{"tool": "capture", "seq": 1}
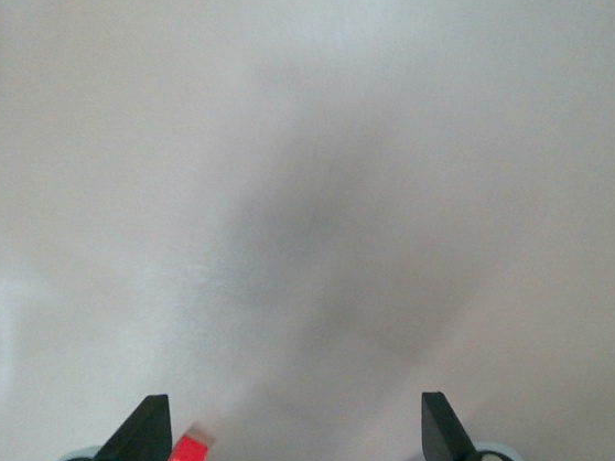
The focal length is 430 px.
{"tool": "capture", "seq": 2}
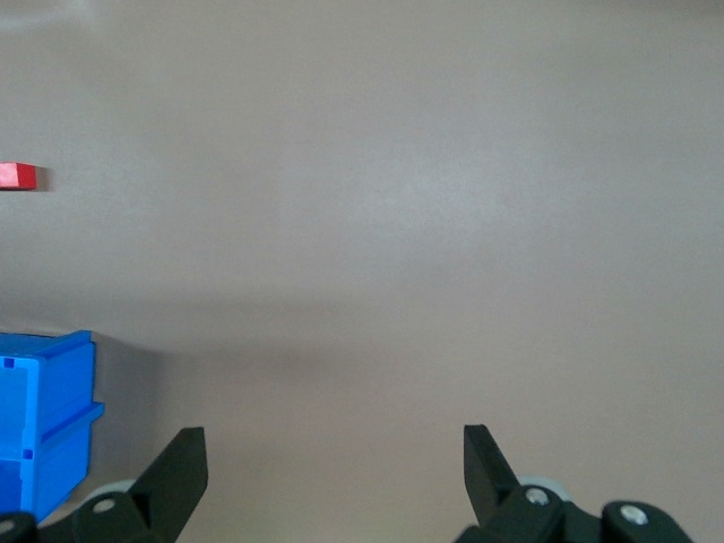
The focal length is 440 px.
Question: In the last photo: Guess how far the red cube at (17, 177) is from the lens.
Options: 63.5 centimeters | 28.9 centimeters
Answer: 63.5 centimeters

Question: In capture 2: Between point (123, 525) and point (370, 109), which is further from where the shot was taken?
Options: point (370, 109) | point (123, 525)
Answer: point (370, 109)

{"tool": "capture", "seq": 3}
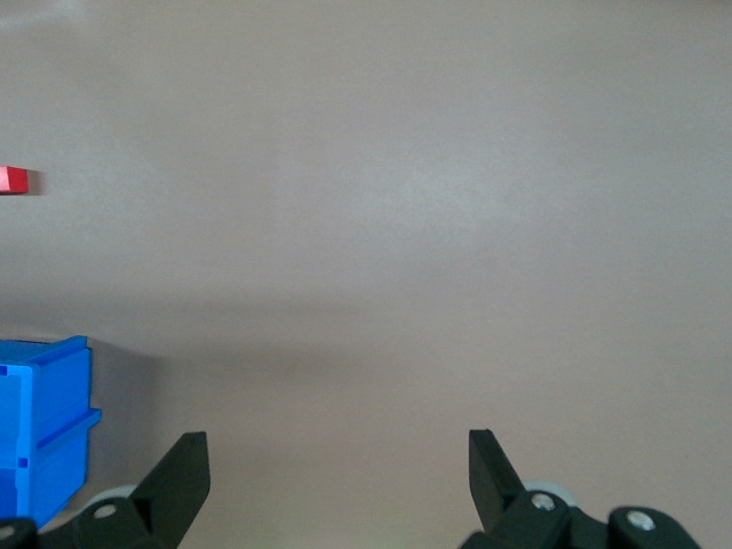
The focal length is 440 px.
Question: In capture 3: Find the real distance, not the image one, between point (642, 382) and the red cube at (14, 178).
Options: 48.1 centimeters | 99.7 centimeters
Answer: 99.7 centimeters

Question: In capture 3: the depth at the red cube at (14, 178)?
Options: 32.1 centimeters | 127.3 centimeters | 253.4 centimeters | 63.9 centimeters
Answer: 63.9 centimeters

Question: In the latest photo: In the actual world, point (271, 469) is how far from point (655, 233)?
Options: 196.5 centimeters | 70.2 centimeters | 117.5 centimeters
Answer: 70.2 centimeters

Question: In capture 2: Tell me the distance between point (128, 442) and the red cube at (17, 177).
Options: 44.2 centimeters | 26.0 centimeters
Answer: 44.2 centimeters

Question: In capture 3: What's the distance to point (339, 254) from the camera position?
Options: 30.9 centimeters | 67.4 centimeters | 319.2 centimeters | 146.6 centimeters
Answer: 67.4 centimeters

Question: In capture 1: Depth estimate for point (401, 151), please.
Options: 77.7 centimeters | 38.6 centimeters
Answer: 38.6 centimeters

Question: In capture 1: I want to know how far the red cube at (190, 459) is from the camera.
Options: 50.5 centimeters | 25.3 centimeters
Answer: 50.5 centimeters

